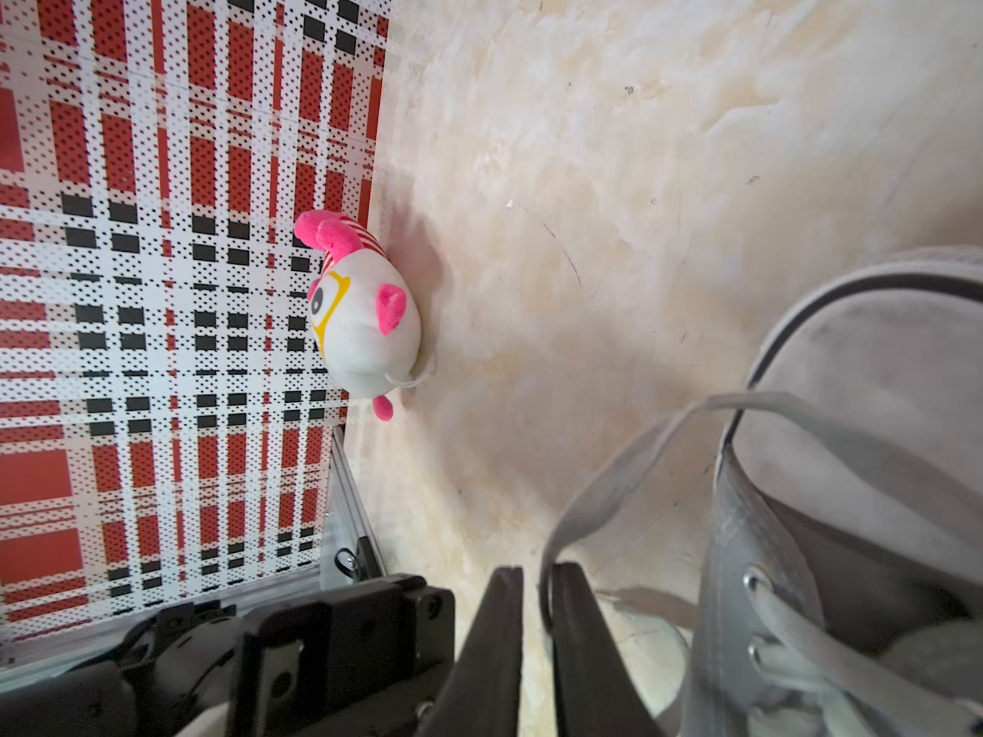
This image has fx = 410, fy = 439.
If the picture were gradually cropped from its left side, which of the white toe cap at x=926, y=382 or the pink-striped plush toy would survive longer?
Options: the pink-striped plush toy | the white toe cap
Answer: the white toe cap
Would nudging the camera rightward bring the white toe cap at x=926, y=382 closer to the middle of the view?
Options: yes | no
Answer: yes
Which of the pink-striped plush toy or the white toe cap at x=926, y=382 could a straight wire from the camera reach using the shorter length?
Options: the pink-striped plush toy | the white toe cap
Answer: the white toe cap
If the two objects were actually the same size, which would look bigger in the image, the pink-striped plush toy or the white toe cap at x=926, y=382?
Options: the white toe cap | the pink-striped plush toy
Answer: the white toe cap
